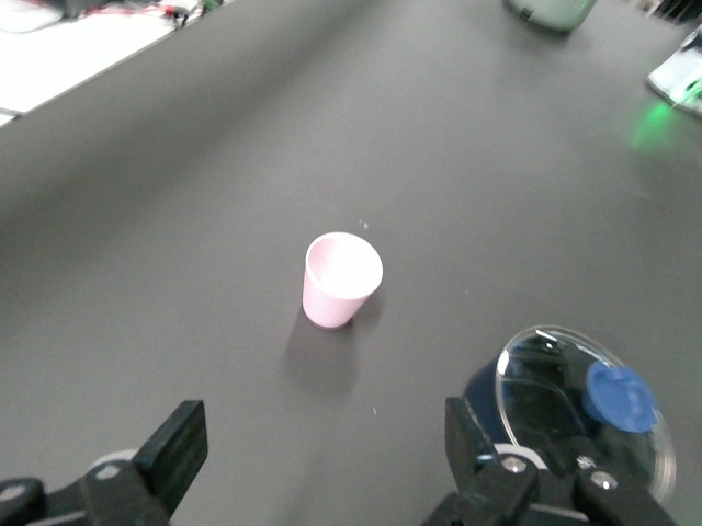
Locate any cup with one point.
Answer: (341, 281)
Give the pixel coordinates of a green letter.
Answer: not in view
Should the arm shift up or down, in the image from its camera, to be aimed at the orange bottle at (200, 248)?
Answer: not visible
